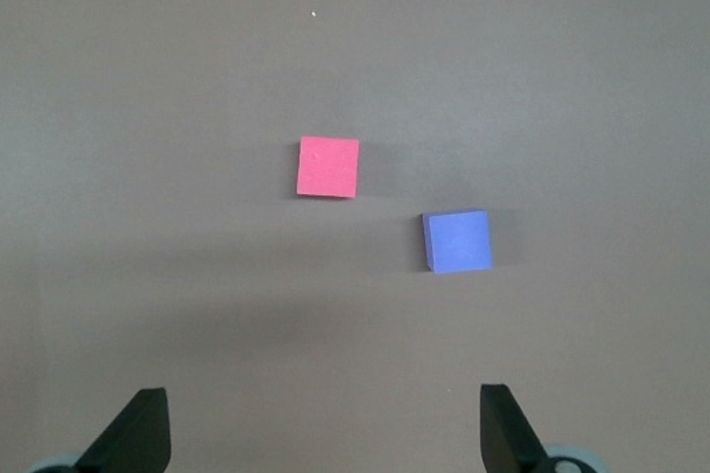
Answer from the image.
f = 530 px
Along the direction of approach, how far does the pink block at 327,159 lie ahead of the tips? Measured along the approach axis, the fingertips are short of the pink block at 327,159 by 38.2 centimetres.
